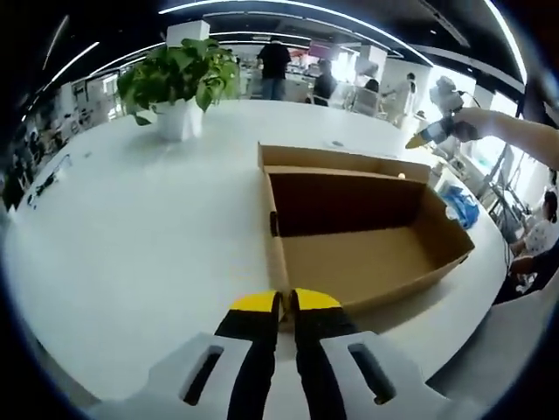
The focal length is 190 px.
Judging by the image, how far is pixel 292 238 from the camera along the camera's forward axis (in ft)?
0.829

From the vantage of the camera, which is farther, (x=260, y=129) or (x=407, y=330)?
(x=260, y=129)

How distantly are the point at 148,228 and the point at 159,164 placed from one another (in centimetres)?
20.4

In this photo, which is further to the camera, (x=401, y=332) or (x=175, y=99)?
(x=175, y=99)

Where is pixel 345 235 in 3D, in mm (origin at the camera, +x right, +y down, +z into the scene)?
(89, 42, 267)

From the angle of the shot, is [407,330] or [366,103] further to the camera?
[366,103]

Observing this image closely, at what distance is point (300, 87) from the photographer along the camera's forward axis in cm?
254.0

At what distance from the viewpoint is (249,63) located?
14.947ft

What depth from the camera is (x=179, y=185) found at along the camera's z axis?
307 millimetres

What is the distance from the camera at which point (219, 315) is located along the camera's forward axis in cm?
16.6

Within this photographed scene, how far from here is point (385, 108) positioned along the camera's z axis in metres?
2.867

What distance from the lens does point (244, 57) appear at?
4453 millimetres

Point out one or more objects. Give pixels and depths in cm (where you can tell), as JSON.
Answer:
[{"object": "brown cardboard shoe box", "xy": [358, 254], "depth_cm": 24.4}, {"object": "round white table", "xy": [131, 236], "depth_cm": 20.9}, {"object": "potted plant", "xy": [179, 84], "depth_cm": 30.3}, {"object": "blue soft pack", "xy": [462, 209]}]

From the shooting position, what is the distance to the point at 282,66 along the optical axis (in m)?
2.083

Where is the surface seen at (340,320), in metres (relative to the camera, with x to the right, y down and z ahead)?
(0.025, 0.052, 0.072)

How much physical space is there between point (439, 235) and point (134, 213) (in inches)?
20.90

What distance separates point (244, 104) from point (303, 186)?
2.574ft

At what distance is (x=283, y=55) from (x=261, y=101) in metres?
1.907
